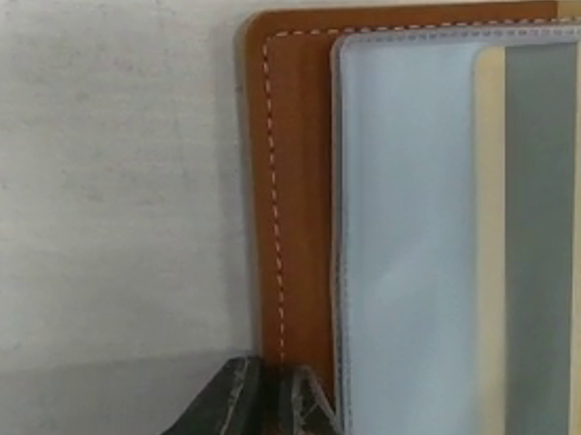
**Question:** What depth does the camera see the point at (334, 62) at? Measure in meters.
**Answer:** about 0.139 meters

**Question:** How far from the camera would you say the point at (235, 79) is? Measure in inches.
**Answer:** about 5.4 inches

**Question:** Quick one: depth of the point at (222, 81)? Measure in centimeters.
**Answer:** about 13.8 centimeters

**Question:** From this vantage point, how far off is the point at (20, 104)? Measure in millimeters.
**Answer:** about 129 millimeters

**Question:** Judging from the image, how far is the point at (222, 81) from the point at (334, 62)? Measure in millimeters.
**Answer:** about 19 millimeters

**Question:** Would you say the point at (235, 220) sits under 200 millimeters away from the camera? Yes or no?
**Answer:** yes

